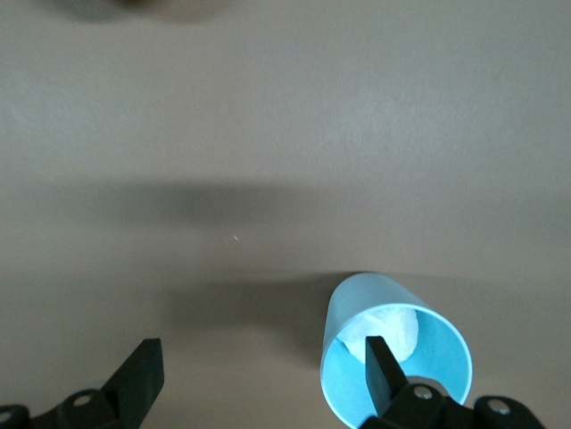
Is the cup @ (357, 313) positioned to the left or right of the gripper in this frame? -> Right
